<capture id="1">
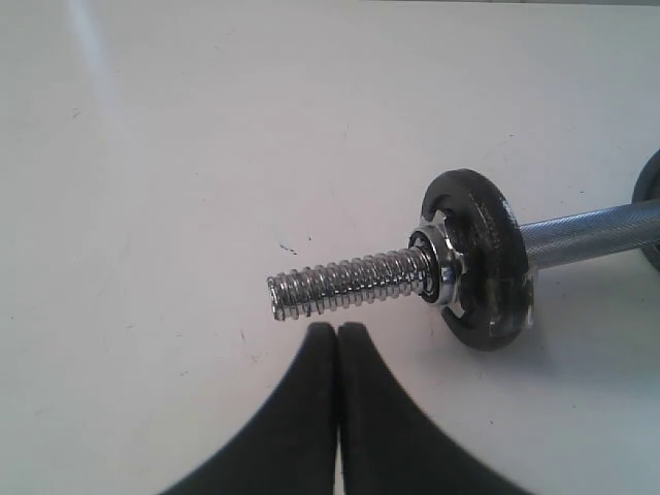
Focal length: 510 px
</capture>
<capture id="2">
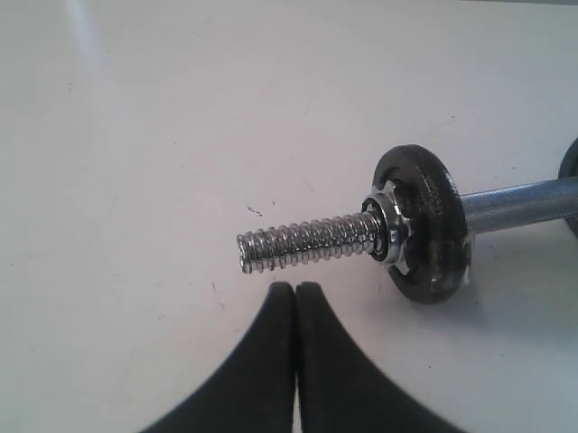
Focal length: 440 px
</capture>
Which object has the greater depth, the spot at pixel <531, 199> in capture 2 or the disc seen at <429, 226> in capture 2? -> the spot at pixel <531, 199> in capture 2
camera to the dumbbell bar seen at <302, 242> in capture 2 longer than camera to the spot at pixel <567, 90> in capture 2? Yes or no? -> no
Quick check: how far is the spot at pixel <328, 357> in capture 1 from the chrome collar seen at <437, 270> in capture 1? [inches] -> about 5.5 inches
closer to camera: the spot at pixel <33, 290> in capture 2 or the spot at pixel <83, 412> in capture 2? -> the spot at pixel <83, 412> in capture 2
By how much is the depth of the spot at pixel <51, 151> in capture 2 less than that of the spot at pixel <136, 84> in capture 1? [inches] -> 4.8 inches
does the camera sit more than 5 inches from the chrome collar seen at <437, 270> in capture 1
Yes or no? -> yes
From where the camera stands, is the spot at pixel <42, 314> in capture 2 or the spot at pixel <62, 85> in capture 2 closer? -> the spot at pixel <42, 314> in capture 2
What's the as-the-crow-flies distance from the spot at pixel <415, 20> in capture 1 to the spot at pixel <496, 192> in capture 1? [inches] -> about 17.3 inches
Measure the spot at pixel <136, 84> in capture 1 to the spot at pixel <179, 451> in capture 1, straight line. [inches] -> about 14.3 inches
